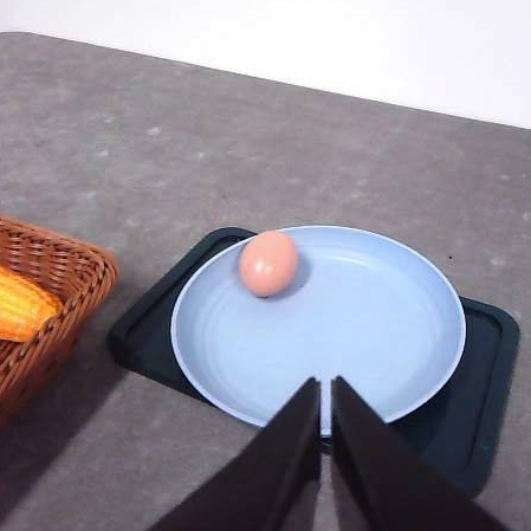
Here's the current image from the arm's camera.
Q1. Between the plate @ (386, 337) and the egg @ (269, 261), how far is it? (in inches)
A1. Roughly 4.0 inches in a straight line.

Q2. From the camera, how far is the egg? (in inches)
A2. I'd estimate 15.5 inches.

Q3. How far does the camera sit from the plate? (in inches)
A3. The plate sits about 15.1 inches away.

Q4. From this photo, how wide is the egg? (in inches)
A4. Best guess: 2.0 inches.

